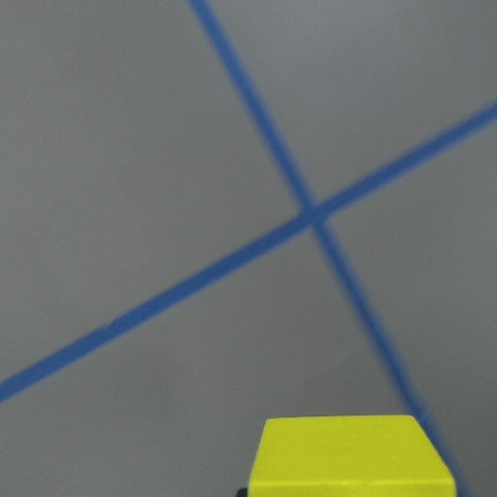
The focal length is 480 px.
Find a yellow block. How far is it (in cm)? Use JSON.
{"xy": [342, 456], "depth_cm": 12.7}
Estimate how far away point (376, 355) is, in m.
0.297
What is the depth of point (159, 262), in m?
0.291
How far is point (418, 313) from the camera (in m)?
0.301
